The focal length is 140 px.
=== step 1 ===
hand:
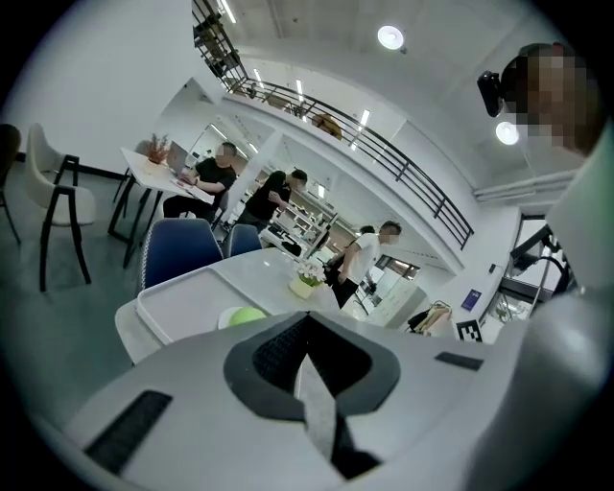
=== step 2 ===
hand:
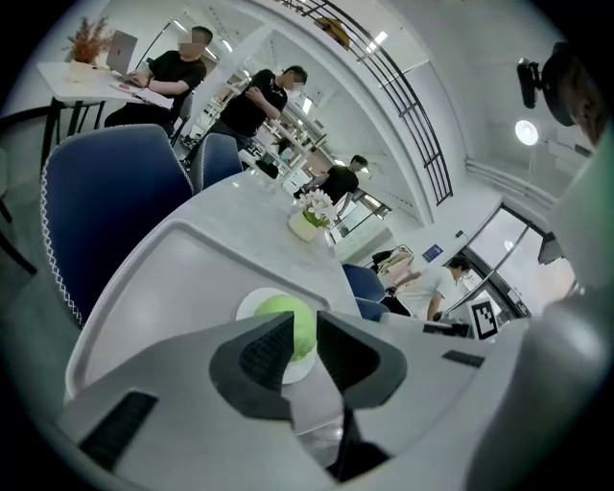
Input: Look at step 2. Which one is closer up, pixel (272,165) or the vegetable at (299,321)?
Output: vegetable at (299,321)
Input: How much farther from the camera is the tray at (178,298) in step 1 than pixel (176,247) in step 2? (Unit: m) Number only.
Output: 0.09
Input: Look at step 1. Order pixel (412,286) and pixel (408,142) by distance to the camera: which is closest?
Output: pixel (408,142)
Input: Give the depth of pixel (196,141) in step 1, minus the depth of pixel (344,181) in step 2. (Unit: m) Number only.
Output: 2.04
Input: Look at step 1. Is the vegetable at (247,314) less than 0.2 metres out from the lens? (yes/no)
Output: No.
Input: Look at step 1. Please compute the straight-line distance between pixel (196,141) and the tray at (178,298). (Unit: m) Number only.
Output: 6.90
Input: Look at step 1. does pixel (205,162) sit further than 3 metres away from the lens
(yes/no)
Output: No.
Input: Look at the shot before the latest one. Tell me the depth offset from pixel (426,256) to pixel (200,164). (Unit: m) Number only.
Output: -2.58
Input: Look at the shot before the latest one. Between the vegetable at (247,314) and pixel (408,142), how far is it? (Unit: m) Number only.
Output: 4.47
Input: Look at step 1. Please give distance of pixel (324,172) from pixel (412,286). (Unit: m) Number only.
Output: 4.10
